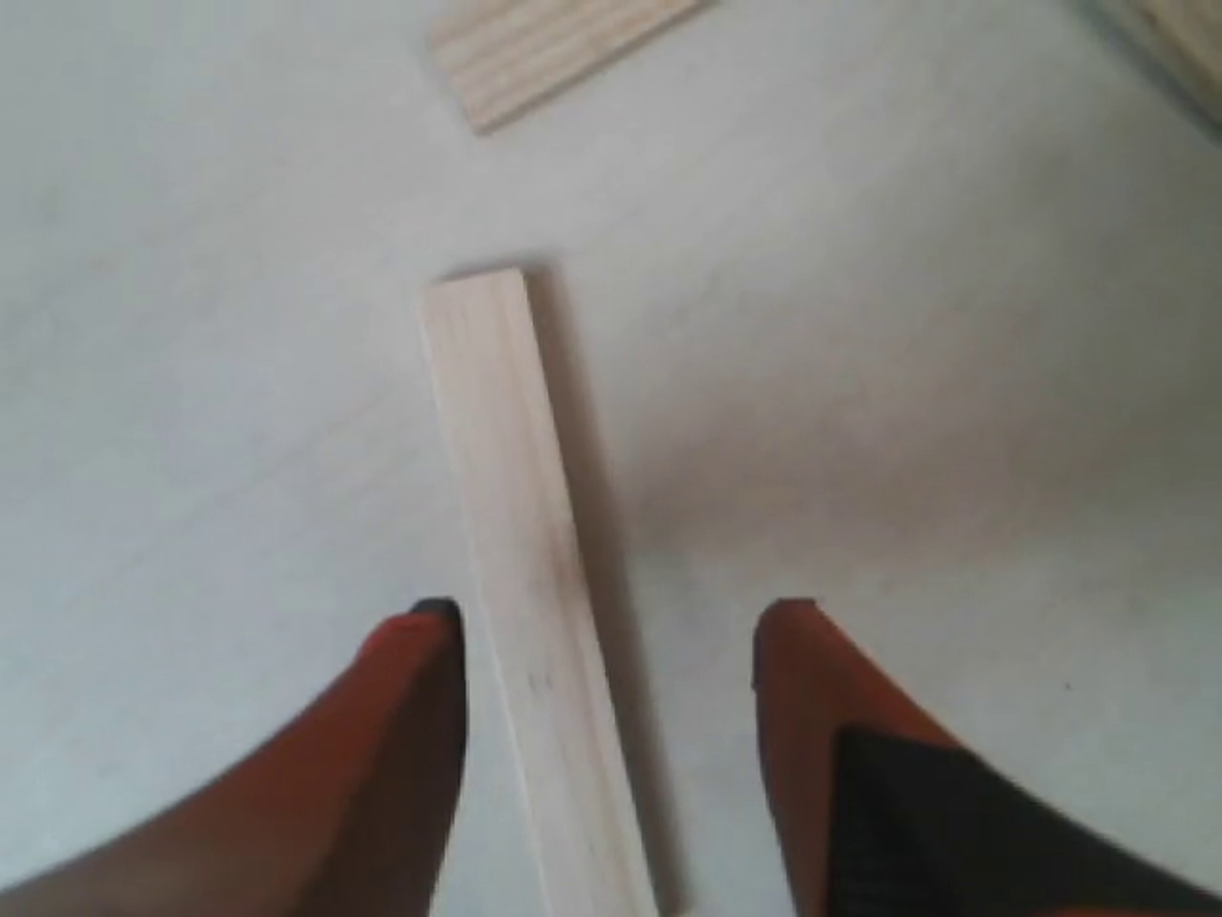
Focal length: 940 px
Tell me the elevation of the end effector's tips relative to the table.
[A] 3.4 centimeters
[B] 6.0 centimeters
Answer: [A] 3.4 centimeters
